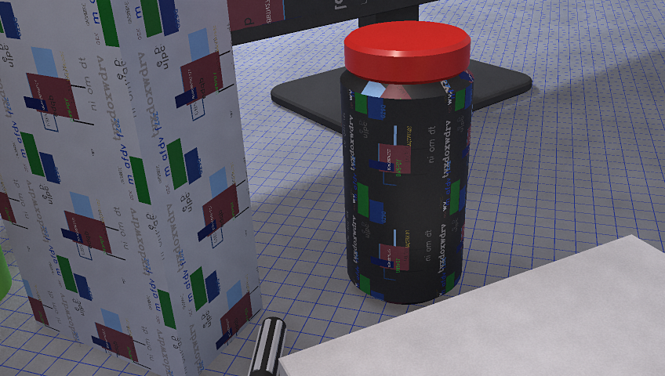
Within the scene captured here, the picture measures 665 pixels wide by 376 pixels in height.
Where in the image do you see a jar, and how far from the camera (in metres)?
(405,157), 0.287 metres

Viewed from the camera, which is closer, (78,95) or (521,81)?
(78,95)

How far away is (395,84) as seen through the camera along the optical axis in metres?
0.277

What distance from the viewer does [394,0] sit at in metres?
0.576

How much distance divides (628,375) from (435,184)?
11.2 cm

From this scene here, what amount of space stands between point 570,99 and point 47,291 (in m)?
0.478

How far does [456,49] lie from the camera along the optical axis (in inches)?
10.80

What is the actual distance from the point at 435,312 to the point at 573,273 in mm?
76

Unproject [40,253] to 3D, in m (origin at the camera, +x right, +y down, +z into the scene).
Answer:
(-0.137, 0.031, 0.298)

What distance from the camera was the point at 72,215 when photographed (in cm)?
27.1

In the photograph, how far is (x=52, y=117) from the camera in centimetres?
24.8

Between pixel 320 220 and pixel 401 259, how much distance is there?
4.34 inches

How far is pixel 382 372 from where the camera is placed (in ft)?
0.843

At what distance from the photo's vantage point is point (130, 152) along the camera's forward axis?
23.5 centimetres

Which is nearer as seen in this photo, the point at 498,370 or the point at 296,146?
the point at 498,370

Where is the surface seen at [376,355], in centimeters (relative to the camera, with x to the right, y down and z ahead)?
(1.8, 7.0, 26.6)

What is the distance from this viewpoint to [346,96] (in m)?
0.294
